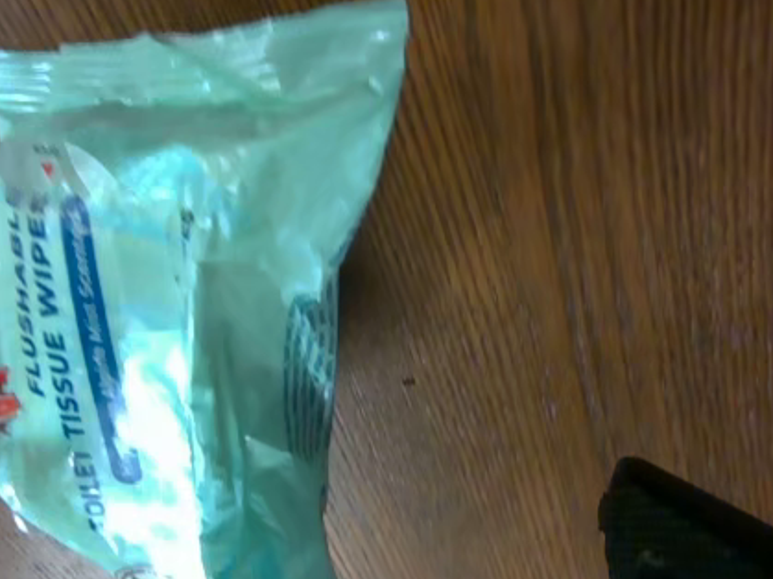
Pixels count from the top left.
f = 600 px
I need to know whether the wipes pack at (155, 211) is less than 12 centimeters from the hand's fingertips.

Yes.

